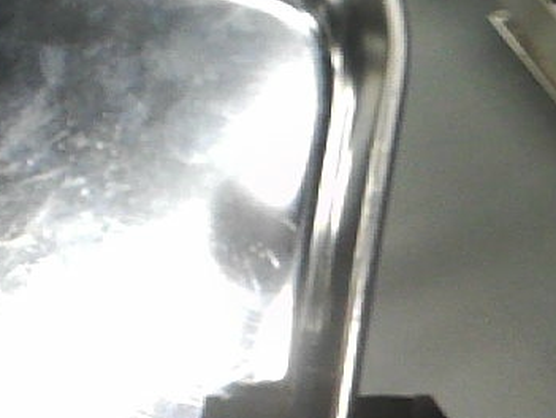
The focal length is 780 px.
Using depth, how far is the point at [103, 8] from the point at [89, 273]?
4.8 centimeters.
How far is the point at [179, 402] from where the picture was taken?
13.3 centimeters.
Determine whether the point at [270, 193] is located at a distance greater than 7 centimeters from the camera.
Yes.
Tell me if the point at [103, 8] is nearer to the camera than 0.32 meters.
Yes.
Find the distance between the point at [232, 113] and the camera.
14.2 centimeters.
